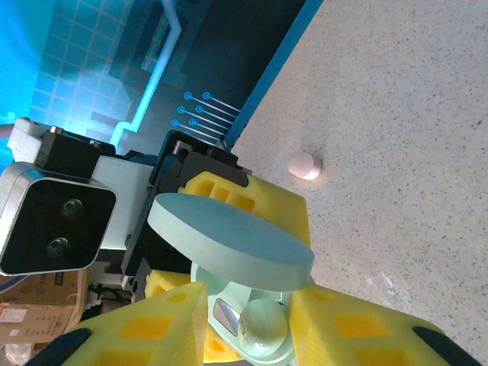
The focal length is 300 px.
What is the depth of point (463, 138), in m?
0.317
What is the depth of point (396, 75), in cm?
40.1
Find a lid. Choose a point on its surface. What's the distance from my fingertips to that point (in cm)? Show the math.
Where the fingertips would meet: pixel (249, 296), depth ~ 9.3 cm
Lid: pixel (241, 248), depth ~ 7.6 cm
Ahead = object depth - fingertip depth = 7.6 - 9.3 = -1.7 cm
Right of the fingertips ~ -0.2 cm
Down from the fingertips ~ -1.9 cm
Distance = sqrt(ahead**2 + right**2 + down**2) = sqrt((-1.7)**2 + (-0.2)**2 + (-1.9)**2) = 2.6 cm
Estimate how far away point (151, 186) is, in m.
0.175
